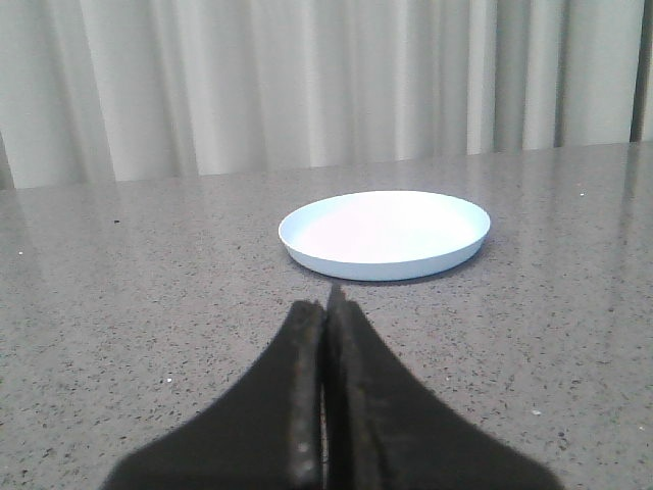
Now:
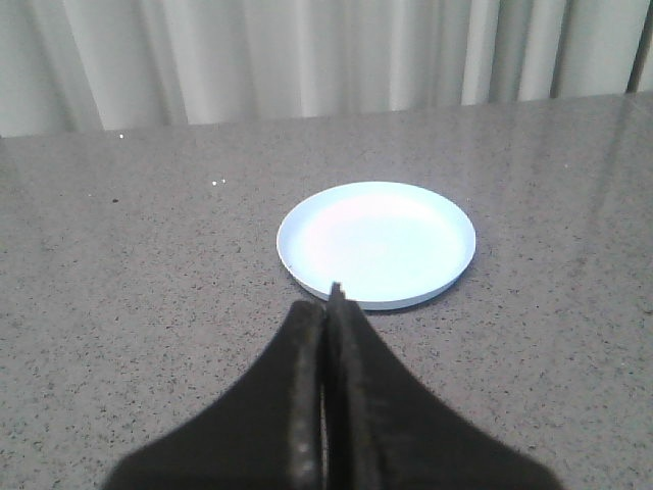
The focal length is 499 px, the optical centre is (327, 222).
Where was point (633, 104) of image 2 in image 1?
[639, 147]
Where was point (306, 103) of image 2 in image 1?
[315, 158]
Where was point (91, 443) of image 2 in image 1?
[50, 393]
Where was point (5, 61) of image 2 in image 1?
[30, 114]
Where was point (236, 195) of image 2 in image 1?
[240, 214]
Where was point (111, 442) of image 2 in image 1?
[74, 391]
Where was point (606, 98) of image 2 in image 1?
[611, 145]
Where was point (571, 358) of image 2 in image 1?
[615, 309]
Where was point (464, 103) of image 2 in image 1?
[470, 153]
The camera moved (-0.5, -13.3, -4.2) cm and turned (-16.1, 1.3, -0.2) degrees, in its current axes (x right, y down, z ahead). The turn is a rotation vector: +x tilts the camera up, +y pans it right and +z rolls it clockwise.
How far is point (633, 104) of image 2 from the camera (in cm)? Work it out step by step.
Same point in image 1: (639, 147)
Lens distortion: small
With the camera's turn undone = (639, 147) rotated by (16.1, -1.3, 0.2) degrees = (650, -3)
Disparity in y = -3 − 104 = -107 px
Pixels from centre = -3 − 222 = -225 px
Depth = (focal length × move down − pixels from centre × move ahead) ÷ disparity = (499 × (-13.3) − (-225) × (-4.2)) ÷ (-107) = (-6636.7 − 945) ÷ (-107) = -7581.7 ÷ (-107) = 70.9 cm
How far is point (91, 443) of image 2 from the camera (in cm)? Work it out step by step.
Same point in image 1: (50, 393)
Lens distortion: small
With the camera's turn undone = (50, 393) rotated by (16.1, -1.3, 0.2) degrees = (50, 247)
Disparity in y = 247 − 443 = -196 px
Pixels from centre = 247 − 222 = 25 px
Depth = (focal length × move down − pixels from centre × move ahead) ÷ disparity = (499 × (-13.3) − 25 × (-4.2)) ÷ (-196) = (-6636.7 − (-105)) ÷ (-196) = -6531.7 ÷ (-196) = 33.3 cm
